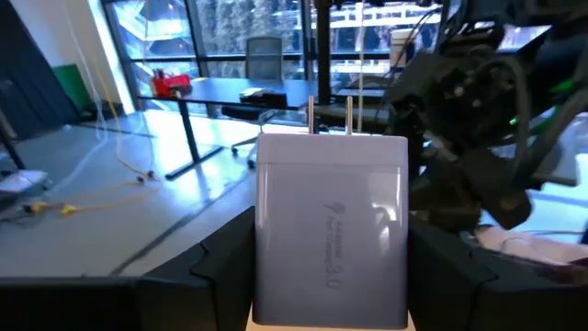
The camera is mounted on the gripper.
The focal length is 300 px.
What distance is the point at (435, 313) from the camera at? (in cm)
7.4 centimeters
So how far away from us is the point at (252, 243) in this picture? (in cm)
8.7 centimeters
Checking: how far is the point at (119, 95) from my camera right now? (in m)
4.597 meters
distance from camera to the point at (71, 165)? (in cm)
321.8 centimeters
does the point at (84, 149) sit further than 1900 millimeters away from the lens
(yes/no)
Yes
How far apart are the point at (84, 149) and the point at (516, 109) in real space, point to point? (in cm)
438.2 centimeters
